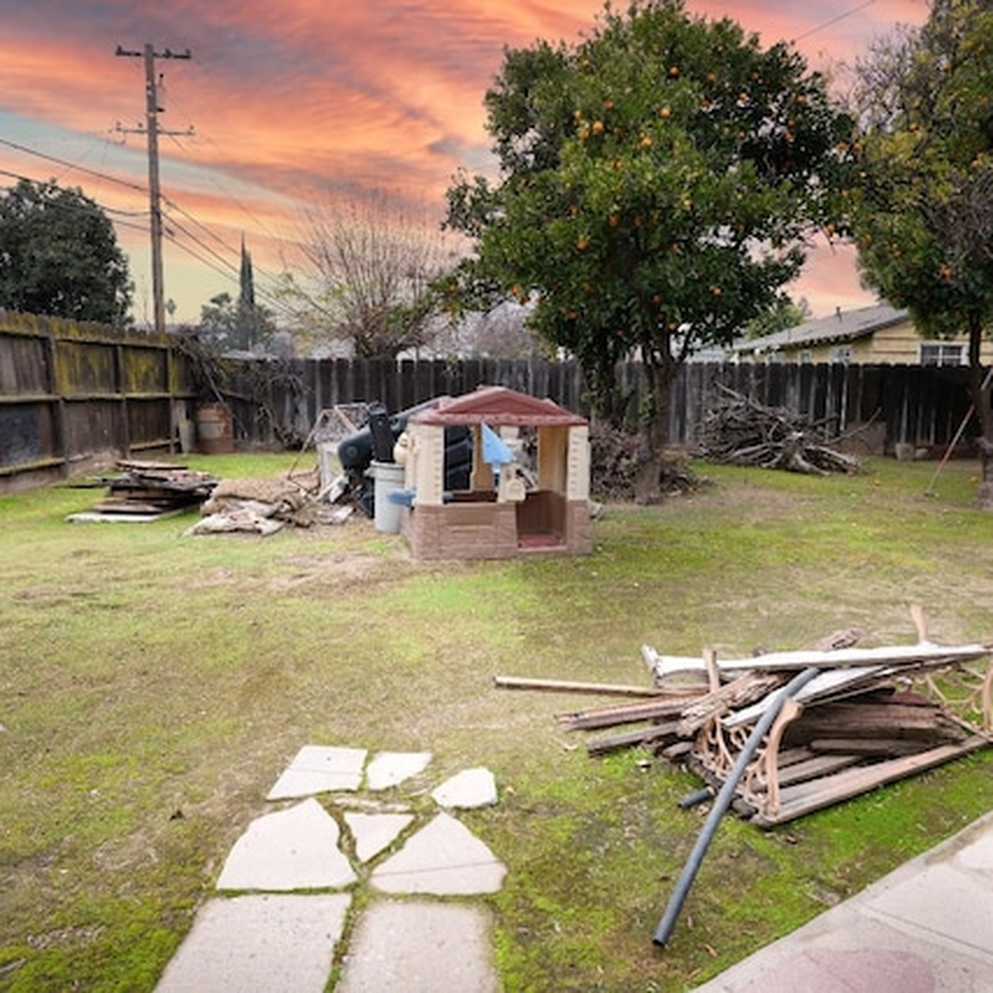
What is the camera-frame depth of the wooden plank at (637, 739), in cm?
319.5
